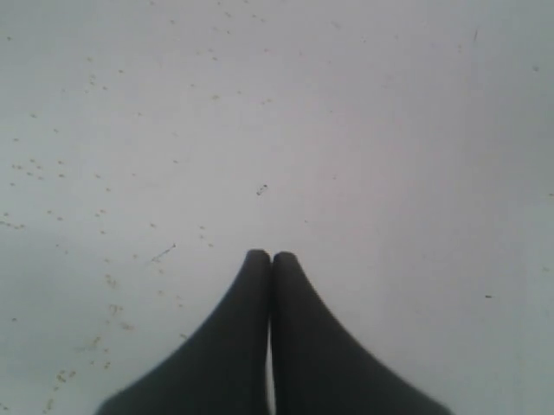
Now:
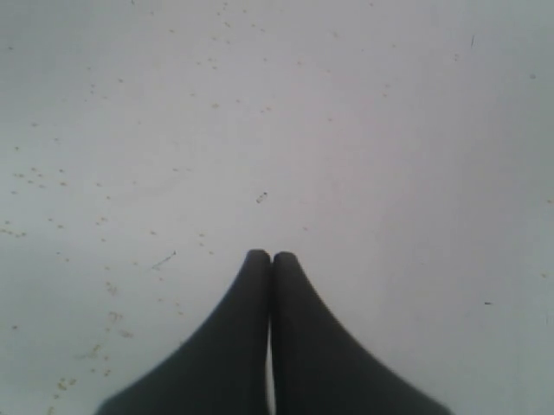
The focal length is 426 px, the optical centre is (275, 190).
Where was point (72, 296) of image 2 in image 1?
[71, 289]
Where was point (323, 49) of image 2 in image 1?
[324, 41]
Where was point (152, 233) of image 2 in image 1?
[152, 225]
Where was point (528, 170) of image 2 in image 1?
[528, 164]
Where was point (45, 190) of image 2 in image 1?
[44, 182]
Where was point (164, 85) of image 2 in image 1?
[164, 76]
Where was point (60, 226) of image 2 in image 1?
[59, 219]
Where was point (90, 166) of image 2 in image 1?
[89, 158]
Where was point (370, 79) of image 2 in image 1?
[371, 71]
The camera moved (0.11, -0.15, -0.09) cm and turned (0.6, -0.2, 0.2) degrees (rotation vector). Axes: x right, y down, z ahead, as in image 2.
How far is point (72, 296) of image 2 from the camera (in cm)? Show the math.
Match in image 1: (71, 289)
Lens distortion: small
Without the rotation = (71, 289) rotated by (-0.6, 0.2, -0.2) degrees = (73, 294)
Parallax in y = 294 - 296 = -2 px, too small to triangulate
Depth by eye ≈ 23.3 cm
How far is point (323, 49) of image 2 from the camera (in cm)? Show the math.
Match in image 1: (324, 41)
Lens distortion: small
Without the rotation = (324, 41) rotated by (-0.6, 0.2, -0.2) degrees = (325, 46)
Parallax in y = 46 - 49 = -3 px, too small to triangulate
Depth by eye ≈ 26.9 cm
